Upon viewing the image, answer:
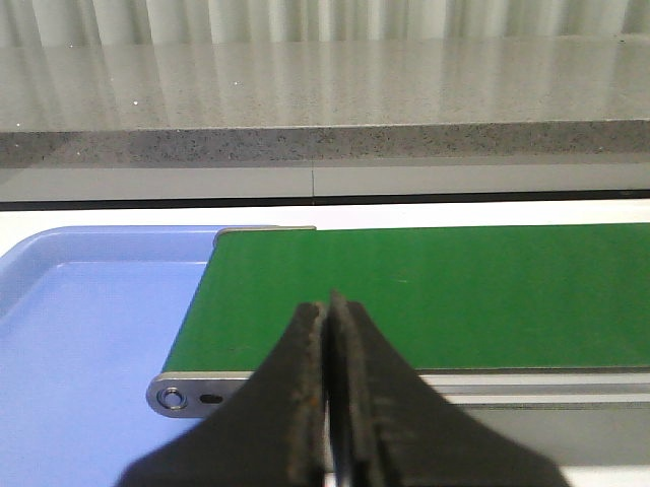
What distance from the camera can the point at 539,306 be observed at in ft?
0.964

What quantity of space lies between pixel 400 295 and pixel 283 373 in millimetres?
232

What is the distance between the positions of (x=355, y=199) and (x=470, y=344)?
324 mm

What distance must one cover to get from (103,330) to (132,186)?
8.88 inches

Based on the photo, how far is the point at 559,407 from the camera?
258 millimetres

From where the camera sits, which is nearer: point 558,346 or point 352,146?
point 558,346

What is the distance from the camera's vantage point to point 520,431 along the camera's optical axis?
281mm

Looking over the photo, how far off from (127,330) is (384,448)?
0.361 metres

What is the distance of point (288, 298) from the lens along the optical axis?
311 millimetres

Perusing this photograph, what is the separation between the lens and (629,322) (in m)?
0.280

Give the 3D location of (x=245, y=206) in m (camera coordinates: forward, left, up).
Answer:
(0.576, 0.093, 0.017)

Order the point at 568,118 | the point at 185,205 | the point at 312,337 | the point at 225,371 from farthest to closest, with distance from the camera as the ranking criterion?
the point at 185,205 → the point at 568,118 → the point at 225,371 → the point at 312,337

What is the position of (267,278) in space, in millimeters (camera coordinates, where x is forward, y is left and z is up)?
(330, 39, -38)

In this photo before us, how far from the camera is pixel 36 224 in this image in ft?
1.772

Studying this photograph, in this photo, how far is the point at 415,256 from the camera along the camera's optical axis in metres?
0.347

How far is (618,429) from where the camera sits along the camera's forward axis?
27.6 cm

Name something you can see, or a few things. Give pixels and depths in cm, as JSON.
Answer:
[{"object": "green belt", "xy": [427, 293], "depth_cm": 30.9}, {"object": "blue tray", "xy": [92, 334], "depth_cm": 38.1}]

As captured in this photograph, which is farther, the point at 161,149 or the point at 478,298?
the point at 161,149
